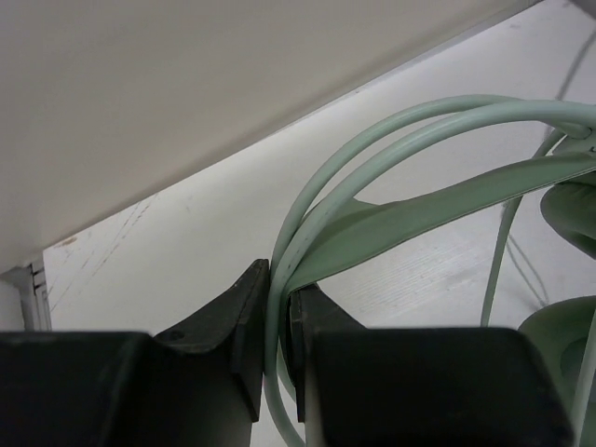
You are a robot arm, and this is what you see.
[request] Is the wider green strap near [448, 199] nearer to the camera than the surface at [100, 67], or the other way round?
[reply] The wider green strap near [448, 199] is nearer.
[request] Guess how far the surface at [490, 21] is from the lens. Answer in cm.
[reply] The surface at [490, 21] sits about 68.7 cm away.
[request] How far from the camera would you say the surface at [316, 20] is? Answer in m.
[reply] The camera is 0.544 m from the surface at [316, 20].
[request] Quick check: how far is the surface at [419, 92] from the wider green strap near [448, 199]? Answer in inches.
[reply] Approximately 24.0 in.
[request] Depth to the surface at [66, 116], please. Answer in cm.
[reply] That's 49.1 cm.
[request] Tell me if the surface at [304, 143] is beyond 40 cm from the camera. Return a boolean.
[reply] True
